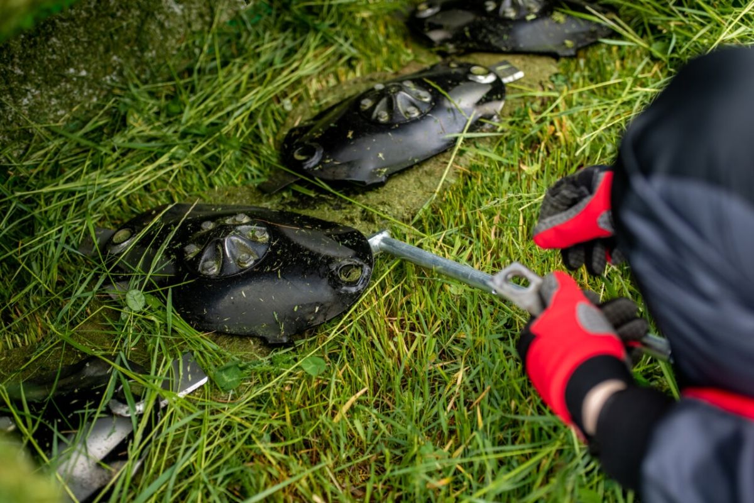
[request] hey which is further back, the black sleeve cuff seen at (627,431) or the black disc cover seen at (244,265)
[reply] the black disc cover
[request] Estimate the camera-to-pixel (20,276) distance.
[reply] roughly 142.4 cm
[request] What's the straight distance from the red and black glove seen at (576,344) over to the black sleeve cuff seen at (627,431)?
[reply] roughly 10.3 cm
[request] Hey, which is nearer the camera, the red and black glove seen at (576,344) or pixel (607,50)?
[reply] the red and black glove seen at (576,344)
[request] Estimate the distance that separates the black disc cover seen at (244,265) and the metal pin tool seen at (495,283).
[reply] roughly 37.6 cm
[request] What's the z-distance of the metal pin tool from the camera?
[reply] roughly 105.0 cm
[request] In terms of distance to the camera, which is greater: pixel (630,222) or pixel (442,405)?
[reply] pixel (442,405)
